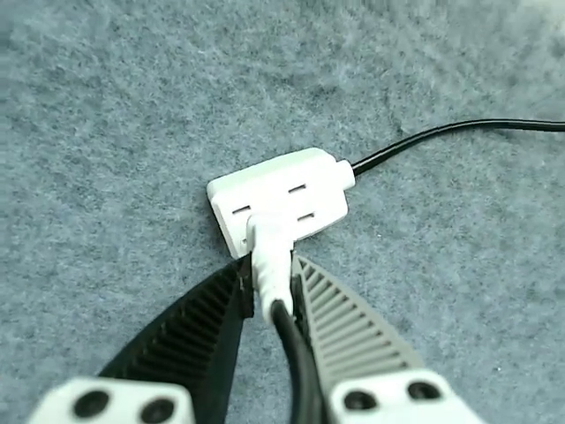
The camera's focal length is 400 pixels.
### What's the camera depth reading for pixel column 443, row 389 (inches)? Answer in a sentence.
The estimated depth of pixel column 443, row 389 from the camera is 3.0 inches.

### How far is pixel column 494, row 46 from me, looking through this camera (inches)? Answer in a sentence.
The distance from the camera to pixel column 494, row 46 is 6.7 inches.

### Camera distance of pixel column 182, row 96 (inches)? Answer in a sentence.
Along the camera's viewing axis, pixel column 182, row 96 is 5.7 inches out.

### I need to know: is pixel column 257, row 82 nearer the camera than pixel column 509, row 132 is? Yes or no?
Yes

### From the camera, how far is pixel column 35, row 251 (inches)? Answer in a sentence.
The z-distance from the camera to pixel column 35, row 251 is 5.9 inches.

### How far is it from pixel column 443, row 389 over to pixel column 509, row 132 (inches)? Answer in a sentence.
Pixel column 509, row 132 lies at a distance from pixel column 443, row 389 of about 6.0 inches.

